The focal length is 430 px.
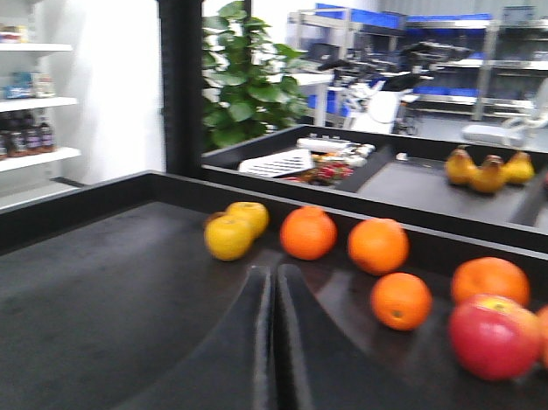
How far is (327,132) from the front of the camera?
1655 millimetres

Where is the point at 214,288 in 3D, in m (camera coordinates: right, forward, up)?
(-0.094, 0.681, -0.131)

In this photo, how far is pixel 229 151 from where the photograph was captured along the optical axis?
4.340 ft

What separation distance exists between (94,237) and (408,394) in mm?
860

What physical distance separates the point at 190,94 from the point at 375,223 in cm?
54.3

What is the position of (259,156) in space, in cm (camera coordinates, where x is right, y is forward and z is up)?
(-5.0, 145.7, 16.3)

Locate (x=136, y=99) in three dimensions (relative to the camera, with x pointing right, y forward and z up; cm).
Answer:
(-78.3, 244.5, 60.2)

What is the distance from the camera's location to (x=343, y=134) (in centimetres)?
162.6

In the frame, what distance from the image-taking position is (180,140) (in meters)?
1.04

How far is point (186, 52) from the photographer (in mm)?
972

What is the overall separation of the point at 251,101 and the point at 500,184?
157.3 cm

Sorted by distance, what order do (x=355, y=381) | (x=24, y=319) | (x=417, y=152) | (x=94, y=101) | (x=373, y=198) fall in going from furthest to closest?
(x=94, y=101)
(x=417, y=152)
(x=373, y=198)
(x=24, y=319)
(x=355, y=381)

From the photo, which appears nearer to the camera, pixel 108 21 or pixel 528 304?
pixel 528 304

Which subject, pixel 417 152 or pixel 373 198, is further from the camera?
pixel 417 152

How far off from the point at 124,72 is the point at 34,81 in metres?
0.52

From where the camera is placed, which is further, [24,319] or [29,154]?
[29,154]

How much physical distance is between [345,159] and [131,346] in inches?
37.96

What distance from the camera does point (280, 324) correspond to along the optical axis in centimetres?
9.9

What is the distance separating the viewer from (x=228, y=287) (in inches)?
27.09

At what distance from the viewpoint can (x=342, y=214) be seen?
32.20 inches

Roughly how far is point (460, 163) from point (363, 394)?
1264 millimetres

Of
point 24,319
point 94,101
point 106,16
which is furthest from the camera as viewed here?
point 94,101

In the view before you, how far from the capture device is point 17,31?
2.24 metres
